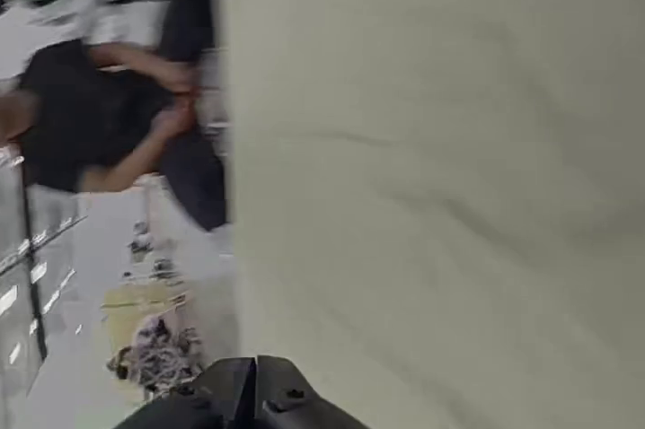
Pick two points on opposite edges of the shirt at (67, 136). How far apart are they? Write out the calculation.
True size ≈ 41.6 cm
Edges: (40, 184), (105, 70)
Size in pixels = √((105 - 40)² + (184 - 70)²) = 131 px
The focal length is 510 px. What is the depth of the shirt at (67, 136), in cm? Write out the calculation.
Depth = focal length · true size / size in pixels = 510 · 41.6 / 131 = 162.0 cm
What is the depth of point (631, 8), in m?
0.16
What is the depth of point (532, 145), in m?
0.23
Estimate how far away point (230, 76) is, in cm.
96.9
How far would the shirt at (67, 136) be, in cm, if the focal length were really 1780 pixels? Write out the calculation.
Depth = focal length · true size / size in pixels = 1780 · 41.6 / 131 = 565.3 cm
